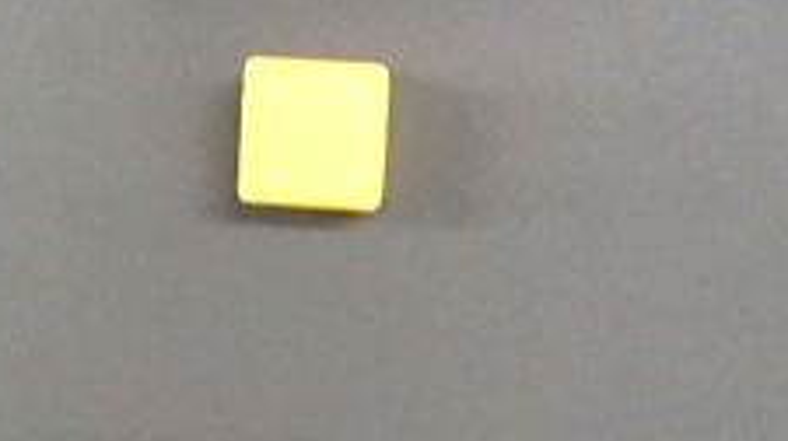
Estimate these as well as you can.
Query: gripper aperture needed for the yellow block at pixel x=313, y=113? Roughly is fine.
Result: Edge to edge, the yellow block at pixel x=313, y=113 spans 2 in.
